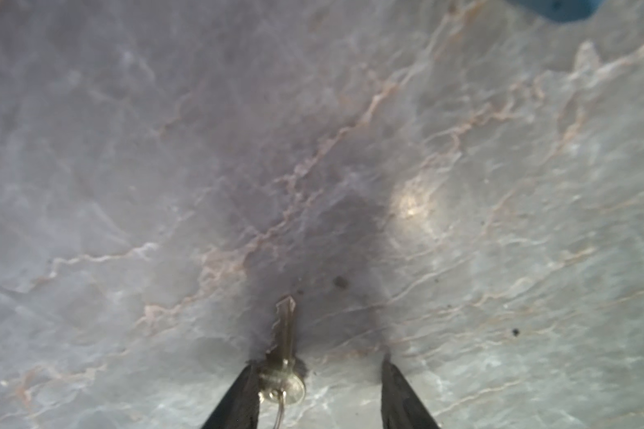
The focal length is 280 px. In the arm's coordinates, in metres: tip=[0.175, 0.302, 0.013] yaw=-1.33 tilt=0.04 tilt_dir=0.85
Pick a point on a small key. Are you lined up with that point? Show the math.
Small key: at (279, 377)
Going straight down, the gripper lands at: (318, 370)
Offset right in the image ≈ -0.014 m
Offset up in the image ≈ -0.001 m
Image right, in the arm's axes = (cos(yaw), sin(yaw)) = (cos(-1.33), sin(-1.33)) = (0.238, -0.971)
Image up, in the arm's axes = (-sin(yaw), cos(yaw)) = (0.971, 0.238)
Move = offset right × image right + offset up × image up = -0.014 × (0.238, -0.971) + (-0.001) × (0.971, 0.238) = (-0.004, 0.013) m
Target = tip + move = (0.175, 0.302) + (-0.004, 0.013) = (0.171, 0.315) m
Distance to move = √((-0.004)² + 0.013²) = 0.014 m
Lined up (within 0.02 m)? 0.014 < 0.02, so yes
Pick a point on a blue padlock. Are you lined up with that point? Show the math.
Blue padlock: at (563, 3)
Going straight down, the gripper lands at: (318, 370)
Offset right in the image ≈ 0.043 m
Offset up in the image ≈ 0.097 m
Image right, in the arm's axes = (cos(yaw), sin(yaw)) = (cos(-1.33), sin(-1.33)) = (0.238, -0.971)
Image up, in the arm's axes = (-sin(yaw), cos(yaw)) = (0.971, 0.238)
Move = offset right × image right + offset up × image up = 0.043 × (0.238, -0.971) + 0.097 × (0.971, 0.238) = (0.104, -0.019) m
Target = tip + move = (0.175, 0.302) + (0.104, -0.019) = (0.279, 0.283) m
Distance to move = √(0.104² + (-0.019)²) = 0.106 m
Lined up (within 0.02 m)? 0.106 ≥ 0.02, so no
